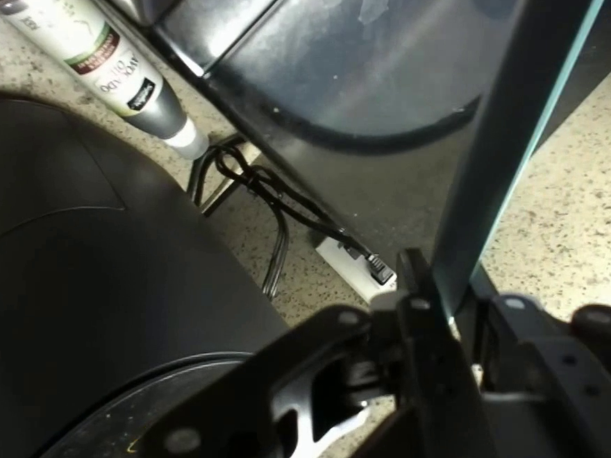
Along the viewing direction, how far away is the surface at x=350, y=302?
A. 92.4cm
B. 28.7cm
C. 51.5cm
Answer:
C
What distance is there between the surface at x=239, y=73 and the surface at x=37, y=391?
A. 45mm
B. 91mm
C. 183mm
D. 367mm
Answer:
C
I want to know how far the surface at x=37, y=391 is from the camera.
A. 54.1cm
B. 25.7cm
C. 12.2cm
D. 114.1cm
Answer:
B
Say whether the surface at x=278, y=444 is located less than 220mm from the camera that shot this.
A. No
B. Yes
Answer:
B
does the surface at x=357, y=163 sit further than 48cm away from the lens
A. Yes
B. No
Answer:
B
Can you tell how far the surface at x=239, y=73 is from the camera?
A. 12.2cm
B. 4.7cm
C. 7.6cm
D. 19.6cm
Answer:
D
